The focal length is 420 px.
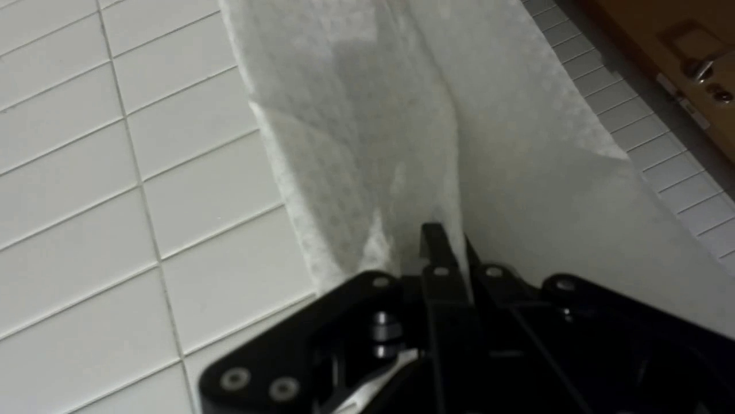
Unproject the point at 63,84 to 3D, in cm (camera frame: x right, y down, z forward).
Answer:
(-30.4, -12.3, 42.2)

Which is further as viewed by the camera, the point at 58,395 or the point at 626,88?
the point at 626,88

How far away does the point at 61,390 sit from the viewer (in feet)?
1.040

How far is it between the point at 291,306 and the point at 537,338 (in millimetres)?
243

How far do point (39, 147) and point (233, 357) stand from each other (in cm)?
42.8

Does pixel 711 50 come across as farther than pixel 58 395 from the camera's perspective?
Yes

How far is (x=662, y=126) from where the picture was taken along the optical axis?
1.306m

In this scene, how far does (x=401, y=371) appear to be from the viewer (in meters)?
0.090

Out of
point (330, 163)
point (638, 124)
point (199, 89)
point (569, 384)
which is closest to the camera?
point (569, 384)

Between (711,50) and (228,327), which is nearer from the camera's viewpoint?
(228,327)

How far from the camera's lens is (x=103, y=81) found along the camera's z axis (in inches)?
16.33

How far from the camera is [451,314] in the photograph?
98 millimetres

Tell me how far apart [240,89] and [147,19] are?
15.1cm

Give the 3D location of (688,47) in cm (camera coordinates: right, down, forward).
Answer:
(93.4, -46.4, 122.8)

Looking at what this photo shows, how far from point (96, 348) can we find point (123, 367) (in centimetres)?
2.9

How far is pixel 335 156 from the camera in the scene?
20.3 cm

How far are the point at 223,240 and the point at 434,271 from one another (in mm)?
250

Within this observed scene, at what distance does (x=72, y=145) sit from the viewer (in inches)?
15.50

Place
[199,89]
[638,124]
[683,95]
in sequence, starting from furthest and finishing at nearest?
[638,124]
[683,95]
[199,89]

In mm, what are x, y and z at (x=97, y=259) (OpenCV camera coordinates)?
(-224, 43, 349)

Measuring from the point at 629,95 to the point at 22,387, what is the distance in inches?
62.85

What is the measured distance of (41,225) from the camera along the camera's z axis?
36.9cm

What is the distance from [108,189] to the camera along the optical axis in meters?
0.371
